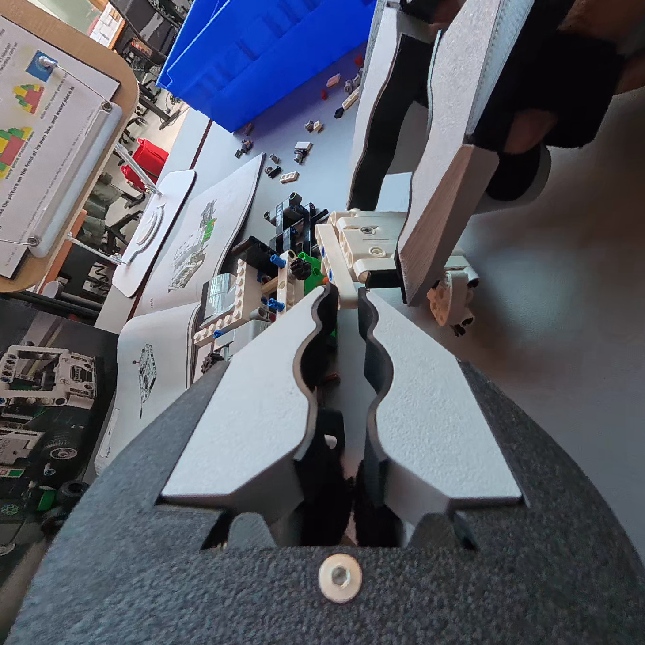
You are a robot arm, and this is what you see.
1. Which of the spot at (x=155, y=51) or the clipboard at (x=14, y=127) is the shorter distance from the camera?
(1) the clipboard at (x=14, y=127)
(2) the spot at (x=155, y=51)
(1)
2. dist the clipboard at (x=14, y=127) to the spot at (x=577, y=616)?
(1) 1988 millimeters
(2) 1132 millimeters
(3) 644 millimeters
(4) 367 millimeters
(3)
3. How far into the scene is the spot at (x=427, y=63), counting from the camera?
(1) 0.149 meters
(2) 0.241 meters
(1)
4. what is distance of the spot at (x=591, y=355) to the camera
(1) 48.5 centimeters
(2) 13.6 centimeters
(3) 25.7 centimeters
(2)
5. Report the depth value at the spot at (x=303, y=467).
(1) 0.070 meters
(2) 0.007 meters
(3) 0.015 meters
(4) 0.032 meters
(1)
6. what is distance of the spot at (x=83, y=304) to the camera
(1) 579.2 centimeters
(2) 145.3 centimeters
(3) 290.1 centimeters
(2)
